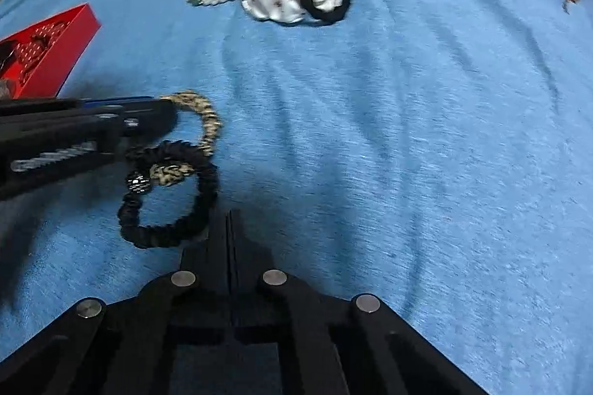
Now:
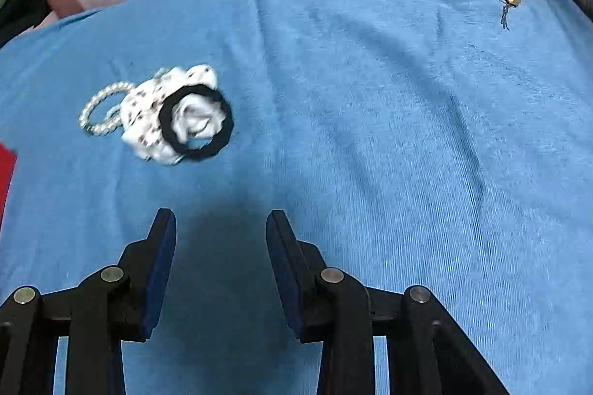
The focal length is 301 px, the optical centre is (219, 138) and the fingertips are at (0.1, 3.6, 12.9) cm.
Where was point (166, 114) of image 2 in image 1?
out of view
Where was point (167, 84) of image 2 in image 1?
out of view
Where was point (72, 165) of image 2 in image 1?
[172, 26]
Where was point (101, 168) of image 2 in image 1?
[206, 28]
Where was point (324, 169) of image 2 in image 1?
[431, 48]
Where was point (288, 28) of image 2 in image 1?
out of view
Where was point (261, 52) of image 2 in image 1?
out of view
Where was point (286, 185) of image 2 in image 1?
[400, 52]
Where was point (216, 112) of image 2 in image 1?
out of view
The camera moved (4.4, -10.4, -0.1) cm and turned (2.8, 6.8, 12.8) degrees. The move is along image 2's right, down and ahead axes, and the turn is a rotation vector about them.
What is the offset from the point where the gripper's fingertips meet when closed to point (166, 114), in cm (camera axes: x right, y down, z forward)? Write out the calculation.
Match in image 1: out of view, so can't triangulate
Depth by eye ~ 20.0 cm
Right of the camera = (x - centre x) * depth / focal length = (166 - 219) * 20.0 / 301 = -3.5 cm
Down from the camera = (y - centre y) * depth / focal length = (114 - 138) * 20.0 / 301 = -1.6 cm
Offset = (right, down, depth) - fingertips = (-3.5, -1.6, 20.0) - (0.1, 3.6, 12.9) = (-3.6, -5.2, 7.1) cm
Between the fingers? no
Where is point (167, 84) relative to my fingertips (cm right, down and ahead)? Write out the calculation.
Match in image 1: out of view, so can't triangulate
Depth by eye ~ 24.0 cm
Right of the camera = (x - centre x) * depth / focal length = (167 - 219) * 24.0 / 301 = -4.1 cm
Down from the camera = (y - centre y) * depth / focal length = (84 - 138) * 24.0 / 301 = -4.3 cm
Offset = (right, down, depth) - fingertips = (-4.1, -4.3, 24.0) - (0.1, 3.6, 12.9) = (-4.2, -7.9, 11.1) cm
Between the fingers? no
